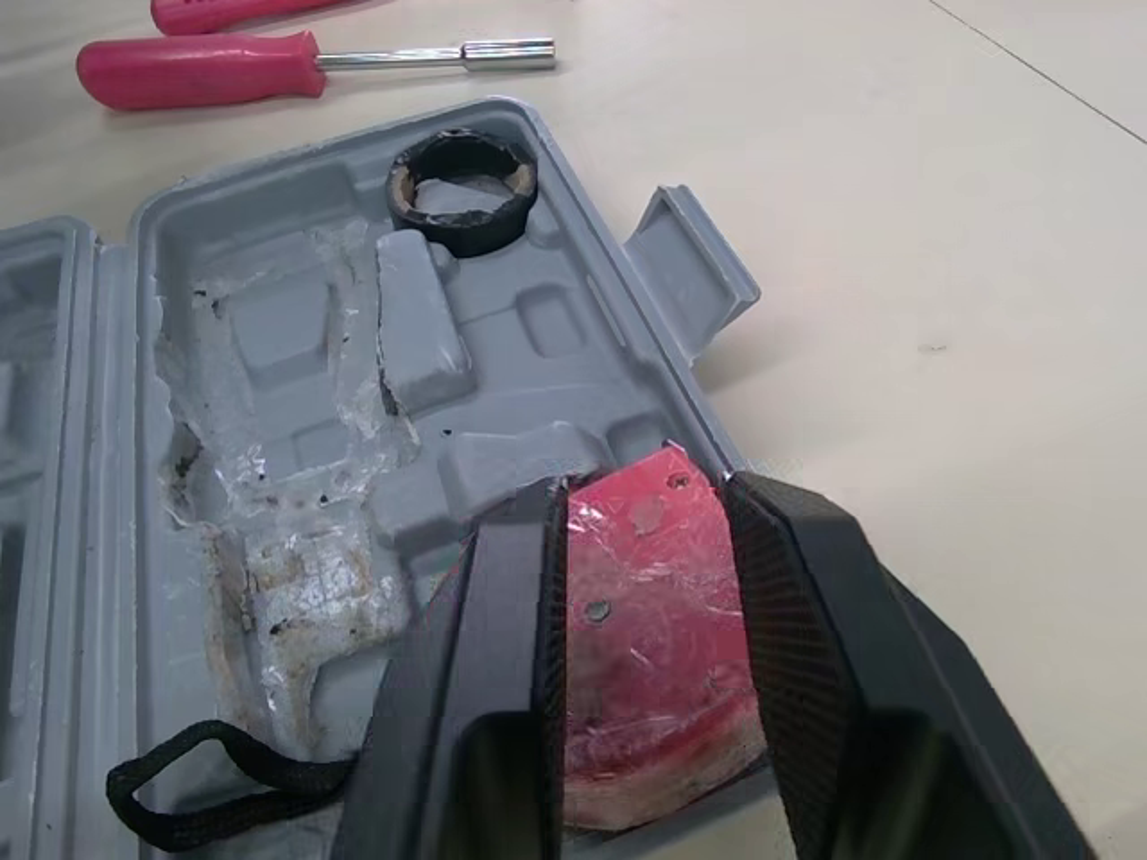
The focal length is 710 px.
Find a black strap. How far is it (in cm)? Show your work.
Position in the image: (309, 787)
Edge pixels: (214, 721), (247, 829)
Size in the image = √((247 − 214)² + (829 − 721)²) = 113 px
Real size ≈ 1.9 cm
Distance from the camera = focal length × real size / size in the image = 710 × 1.9 / 113 = 11.9 cm
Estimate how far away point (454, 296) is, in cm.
19.5
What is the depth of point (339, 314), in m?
0.199
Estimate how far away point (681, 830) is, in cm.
11.5
